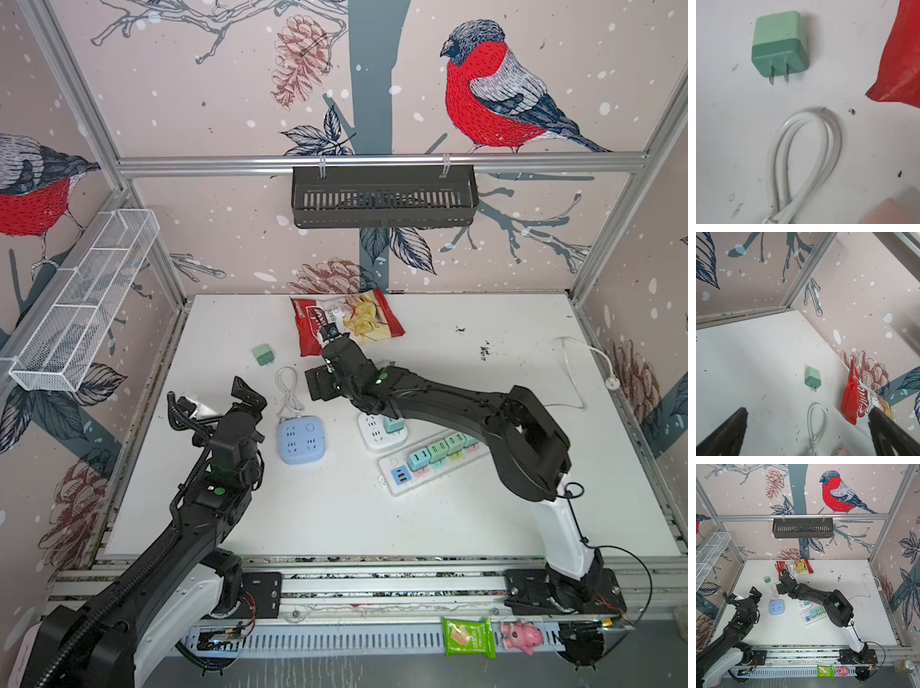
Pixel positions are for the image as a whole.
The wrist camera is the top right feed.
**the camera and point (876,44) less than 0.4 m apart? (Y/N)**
Y

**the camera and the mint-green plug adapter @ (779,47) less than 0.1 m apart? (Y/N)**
N

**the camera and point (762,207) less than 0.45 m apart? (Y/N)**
Y

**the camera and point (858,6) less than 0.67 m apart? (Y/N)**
Y

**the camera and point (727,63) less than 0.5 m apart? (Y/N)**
Y

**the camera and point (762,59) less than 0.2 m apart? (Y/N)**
N

